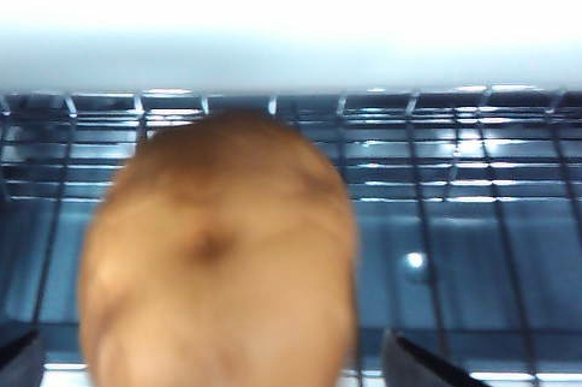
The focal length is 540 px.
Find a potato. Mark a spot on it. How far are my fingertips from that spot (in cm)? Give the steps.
Where the fingertips would meet: pixel (226, 369), depth ≈ 12.3 cm
Potato: pixel (220, 283), depth ≈ 10.4 cm
Forward = object depth - fingertip depth = 10.4 - 12.3 = -1.9 cm
Right of the fingertips ≈ -0.1 cm
Down from the fingertips ≈ -2.1 cm
Straight-line distance = sqrt(forward^2 + right^2 + down^2) = sqrt((-1.9)^2 + (-0.1)^2 + (-2.1)^2) = 2.8 cm
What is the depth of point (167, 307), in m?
0.104
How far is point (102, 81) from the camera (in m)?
0.085
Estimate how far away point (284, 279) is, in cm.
10.6
